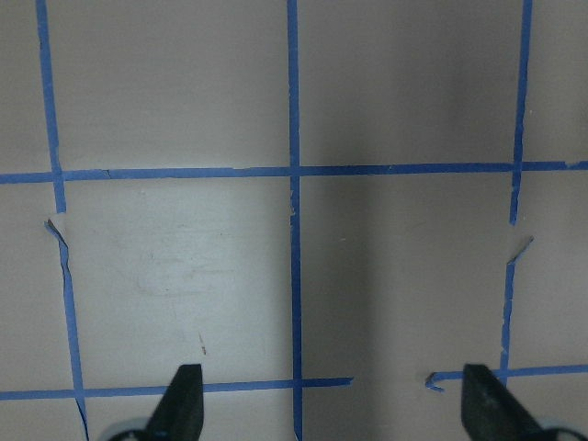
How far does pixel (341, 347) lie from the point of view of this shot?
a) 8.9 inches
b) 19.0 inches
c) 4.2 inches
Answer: b) 19.0 inches
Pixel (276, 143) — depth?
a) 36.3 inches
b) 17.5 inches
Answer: b) 17.5 inches
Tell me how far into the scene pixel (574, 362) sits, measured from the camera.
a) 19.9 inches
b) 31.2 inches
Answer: a) 19.9 inches
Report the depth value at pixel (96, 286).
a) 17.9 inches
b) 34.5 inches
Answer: a) 17.9 inches
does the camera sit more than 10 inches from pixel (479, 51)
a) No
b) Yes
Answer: b) Yes
